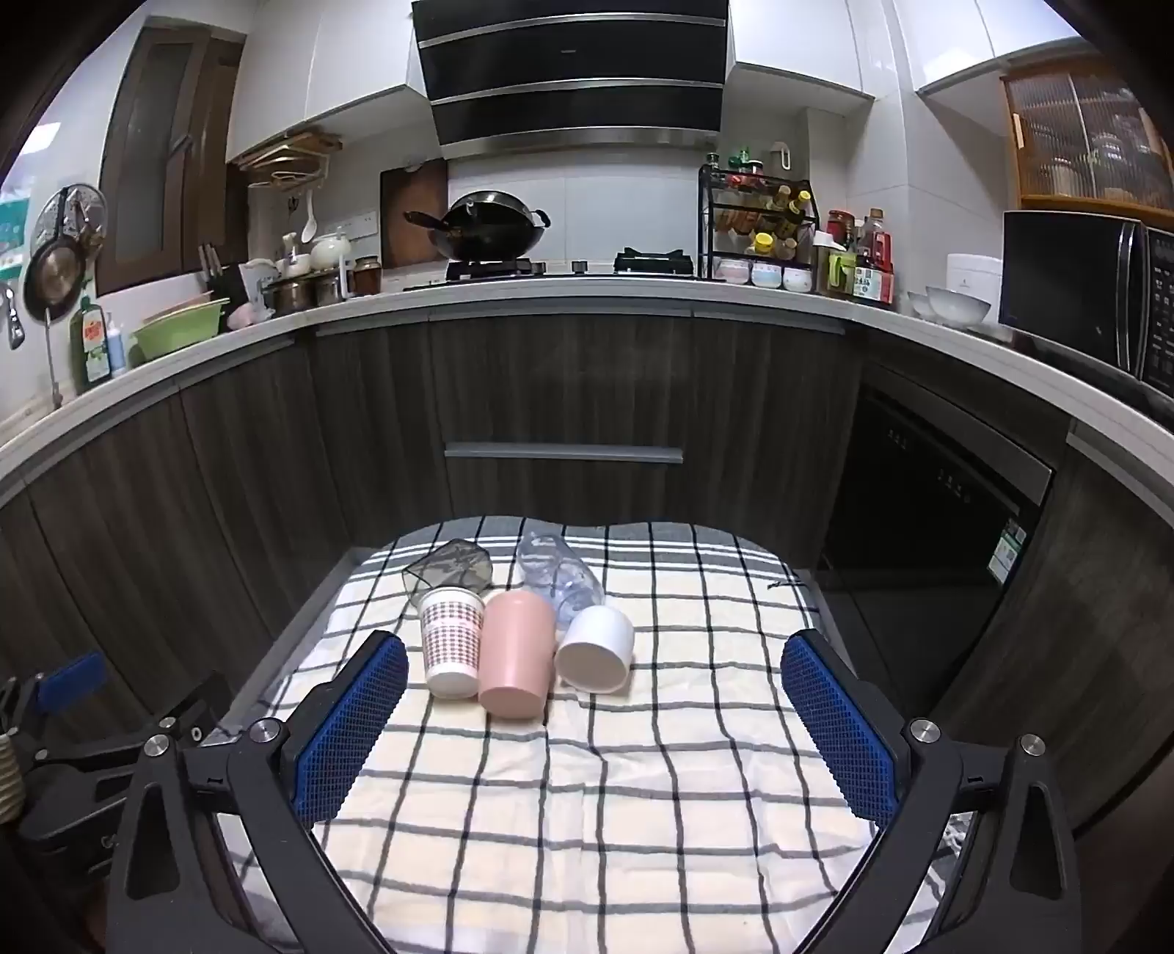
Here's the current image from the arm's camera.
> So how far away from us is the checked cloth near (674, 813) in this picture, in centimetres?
29.1 cm
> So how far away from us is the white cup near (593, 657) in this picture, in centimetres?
38.4 cm
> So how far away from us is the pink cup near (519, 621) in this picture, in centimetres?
40.2 cm
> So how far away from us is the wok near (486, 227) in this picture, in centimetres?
97.1 cm
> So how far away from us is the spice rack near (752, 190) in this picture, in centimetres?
101.4 cm
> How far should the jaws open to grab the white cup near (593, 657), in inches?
2.5 in
